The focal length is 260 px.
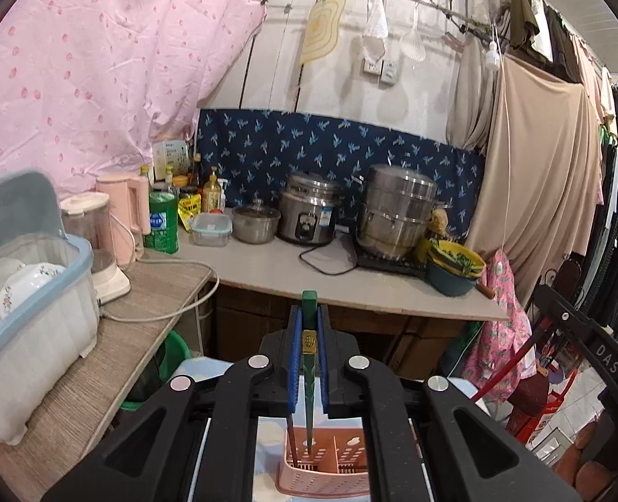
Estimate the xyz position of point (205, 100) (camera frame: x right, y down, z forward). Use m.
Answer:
(-0.515, -0.744, 1.033)

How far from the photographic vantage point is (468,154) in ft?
3.380

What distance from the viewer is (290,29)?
3.065 feet

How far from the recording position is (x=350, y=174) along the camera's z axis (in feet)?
3.712

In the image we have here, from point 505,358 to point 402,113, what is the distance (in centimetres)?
125.6

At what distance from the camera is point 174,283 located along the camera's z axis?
1.892 ft

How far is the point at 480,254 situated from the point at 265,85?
138.5 centimetres

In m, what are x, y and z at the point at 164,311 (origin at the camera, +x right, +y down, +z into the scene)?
(-0.313, 0.133, 0.479)

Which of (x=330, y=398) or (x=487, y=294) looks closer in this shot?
(x=330, y=398)

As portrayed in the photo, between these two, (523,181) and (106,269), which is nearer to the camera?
(106,269)

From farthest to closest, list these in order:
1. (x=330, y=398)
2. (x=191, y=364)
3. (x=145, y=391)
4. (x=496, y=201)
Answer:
(x=496, y=201), (x=145, y=391), (x=191, y=364), (x=330, y=398)

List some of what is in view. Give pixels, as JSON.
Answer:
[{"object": "pink basket", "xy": [324, 470]}, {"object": "green chopstick", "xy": [309, 375]}]

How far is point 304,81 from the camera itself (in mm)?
1060

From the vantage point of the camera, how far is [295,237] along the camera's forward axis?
3.186ft

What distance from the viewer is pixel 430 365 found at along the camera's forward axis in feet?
3.268

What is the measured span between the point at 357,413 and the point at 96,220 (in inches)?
24.16

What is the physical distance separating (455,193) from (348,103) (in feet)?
2.239

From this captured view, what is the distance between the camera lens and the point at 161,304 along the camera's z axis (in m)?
0.495
